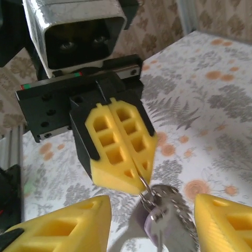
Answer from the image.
Prompt: How much higher or lower than the tool line is the key at (156,225), as seen by the wrist camera? Answer in mm.
Response: Down 52 mm.

Prompt: How far does the key at (156,225) sit to either side of the jaws? Answer in mm.
Response: Right 4 mm.

Prompt: Is the key at (156,225) still farther away than 20 mm along the line the tool tip is pointing?
Response: Yes.

